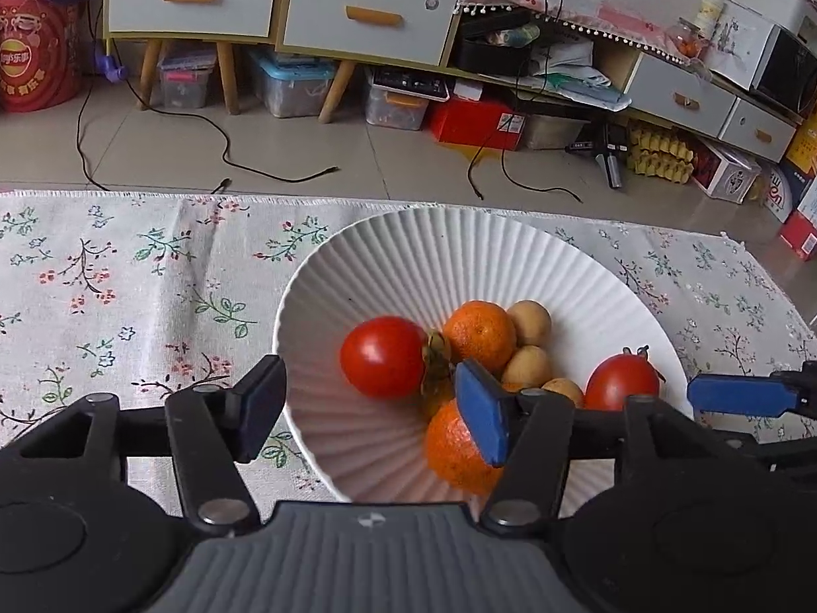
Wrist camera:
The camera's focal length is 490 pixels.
Would recording the width of the red bucket near (34,33) in place of the width of the red tomato near (379,350) underestimate or overestimate the true width of the red tomato near (379,350)? Answer: Overestimate.
If the camera rolled a half turn around its lens axis, which side of the image would the red bucket near (34,33) be on, left or right? Answer: Right.
